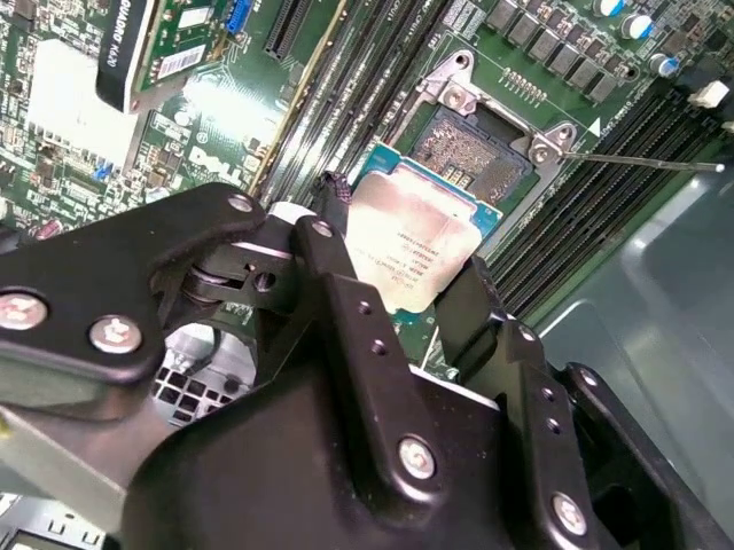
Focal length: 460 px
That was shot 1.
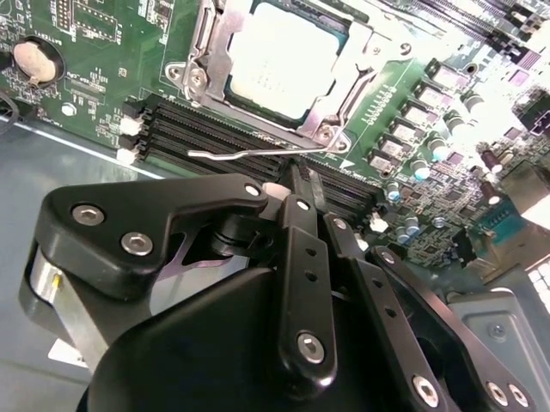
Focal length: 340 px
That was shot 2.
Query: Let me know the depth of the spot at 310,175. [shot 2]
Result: 16.4 centimetres
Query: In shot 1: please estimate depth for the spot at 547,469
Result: 7.5 centimetres
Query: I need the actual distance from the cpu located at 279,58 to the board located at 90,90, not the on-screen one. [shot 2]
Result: 10.6 centimetres
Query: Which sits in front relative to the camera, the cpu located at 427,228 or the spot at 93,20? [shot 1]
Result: the cpu located at 427,228
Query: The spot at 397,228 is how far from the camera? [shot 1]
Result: 14.5 centimetres
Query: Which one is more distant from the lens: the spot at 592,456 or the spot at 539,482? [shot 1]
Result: the spot at 592,456
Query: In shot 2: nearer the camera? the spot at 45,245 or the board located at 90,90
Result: the spot at 45,245
